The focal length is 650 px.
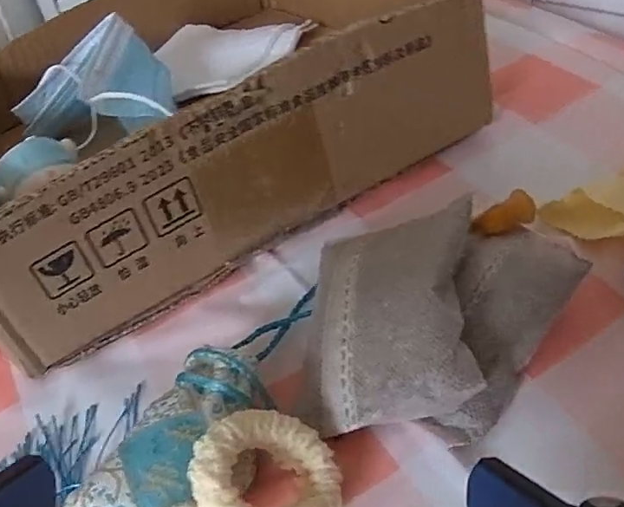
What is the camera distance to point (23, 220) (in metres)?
0.208

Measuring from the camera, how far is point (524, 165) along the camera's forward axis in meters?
0.291

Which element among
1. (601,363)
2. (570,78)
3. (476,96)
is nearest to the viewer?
(601,363)

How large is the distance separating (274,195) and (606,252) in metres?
0.137

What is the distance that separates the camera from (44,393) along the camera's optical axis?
0.798ft

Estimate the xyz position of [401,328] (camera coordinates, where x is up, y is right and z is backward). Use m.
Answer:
(-0.022, 0.027, -0.194)

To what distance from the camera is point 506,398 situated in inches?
7.74

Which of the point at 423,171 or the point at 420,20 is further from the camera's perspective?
the point at 423,171

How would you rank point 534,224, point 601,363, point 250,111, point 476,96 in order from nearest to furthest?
point 601,363
point 250,111
point 534,224
point 476,96

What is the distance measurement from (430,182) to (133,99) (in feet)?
0.490

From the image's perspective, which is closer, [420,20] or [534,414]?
[534,414]

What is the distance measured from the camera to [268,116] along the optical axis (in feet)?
0.793

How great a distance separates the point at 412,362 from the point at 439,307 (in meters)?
0.019

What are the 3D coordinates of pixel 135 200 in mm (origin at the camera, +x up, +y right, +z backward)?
(20, -64, -230)

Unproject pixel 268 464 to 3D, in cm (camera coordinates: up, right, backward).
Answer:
(-6.9, -1.4, -20.2)

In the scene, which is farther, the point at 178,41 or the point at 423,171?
the point at 178,41

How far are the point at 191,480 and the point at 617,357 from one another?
0.147 meters

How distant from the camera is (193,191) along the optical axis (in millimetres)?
242

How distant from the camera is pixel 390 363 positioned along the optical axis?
7.56 inches

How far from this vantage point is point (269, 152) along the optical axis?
251 millimetres

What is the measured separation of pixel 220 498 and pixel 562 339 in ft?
0.425

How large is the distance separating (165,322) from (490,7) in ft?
1.080

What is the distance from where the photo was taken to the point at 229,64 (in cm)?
38.1
